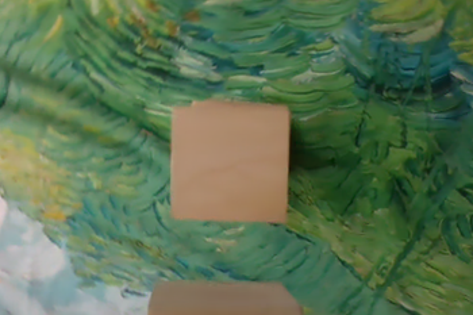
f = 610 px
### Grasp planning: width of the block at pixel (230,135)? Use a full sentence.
The block at pixel (230,135) has a width of 2.3 in.

